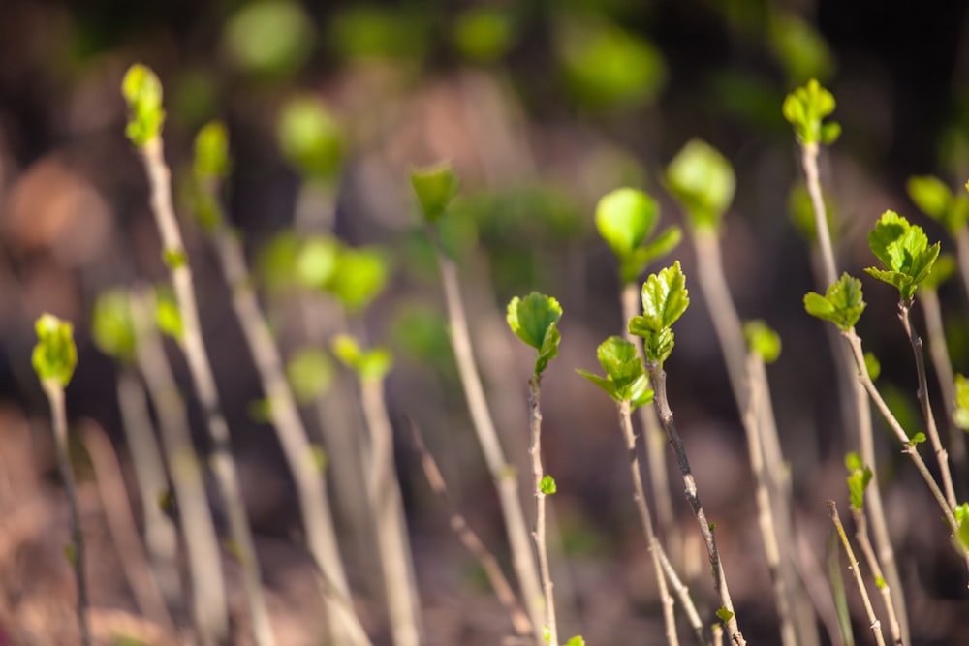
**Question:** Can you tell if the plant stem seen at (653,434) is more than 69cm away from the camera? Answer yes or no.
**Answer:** No.

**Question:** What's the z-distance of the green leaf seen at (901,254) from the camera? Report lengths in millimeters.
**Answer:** 236

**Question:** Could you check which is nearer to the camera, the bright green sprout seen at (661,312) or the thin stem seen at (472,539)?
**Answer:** bright green sprout

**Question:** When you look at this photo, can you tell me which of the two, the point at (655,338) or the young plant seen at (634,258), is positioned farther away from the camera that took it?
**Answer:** young plant seen at (634,258)

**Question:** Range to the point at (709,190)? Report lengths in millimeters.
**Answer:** 322

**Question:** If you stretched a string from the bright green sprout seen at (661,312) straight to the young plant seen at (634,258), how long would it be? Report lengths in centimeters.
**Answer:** 4.7

